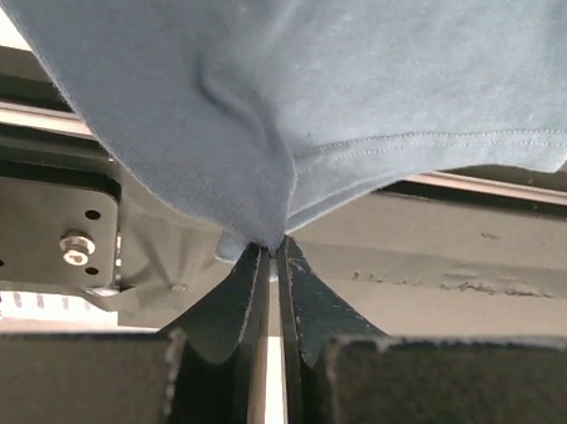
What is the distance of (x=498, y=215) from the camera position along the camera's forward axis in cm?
22.9

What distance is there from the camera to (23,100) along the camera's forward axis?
165mm

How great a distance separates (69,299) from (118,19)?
6.28 inches

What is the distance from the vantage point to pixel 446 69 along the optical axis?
0.538 ft

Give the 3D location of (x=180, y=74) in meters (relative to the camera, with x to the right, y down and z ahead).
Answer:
(-0.033, -0.044, 0.154)

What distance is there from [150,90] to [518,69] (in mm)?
123

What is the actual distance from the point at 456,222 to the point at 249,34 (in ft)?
0.44

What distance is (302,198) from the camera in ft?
0.62

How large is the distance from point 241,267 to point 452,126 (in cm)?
10.7

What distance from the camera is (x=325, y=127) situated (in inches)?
6.92

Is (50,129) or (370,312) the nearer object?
(50,129)

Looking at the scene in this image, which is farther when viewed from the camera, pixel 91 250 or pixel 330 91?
pixel 91 250

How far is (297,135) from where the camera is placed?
0.575ft

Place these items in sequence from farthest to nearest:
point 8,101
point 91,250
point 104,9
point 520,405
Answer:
point 91,250, point 8,101, point 104,9, point 520,405

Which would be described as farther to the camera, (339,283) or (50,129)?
(339,283)

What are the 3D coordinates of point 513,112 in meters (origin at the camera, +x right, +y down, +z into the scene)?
(0.082, -0.036, 0.177)

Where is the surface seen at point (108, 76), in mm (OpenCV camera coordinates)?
(-54, -41, 147)

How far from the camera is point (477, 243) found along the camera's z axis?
0.24m

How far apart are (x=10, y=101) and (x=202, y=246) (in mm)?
100

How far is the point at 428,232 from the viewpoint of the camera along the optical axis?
0.23 m

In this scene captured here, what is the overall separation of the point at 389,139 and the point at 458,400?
0.16m

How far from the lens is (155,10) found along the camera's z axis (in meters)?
0.14

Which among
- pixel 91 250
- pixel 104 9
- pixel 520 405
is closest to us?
pixel 520 405
